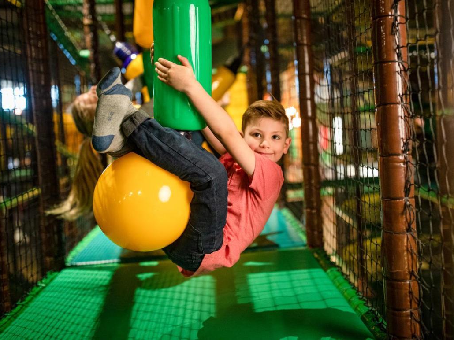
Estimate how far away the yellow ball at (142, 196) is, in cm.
114.5
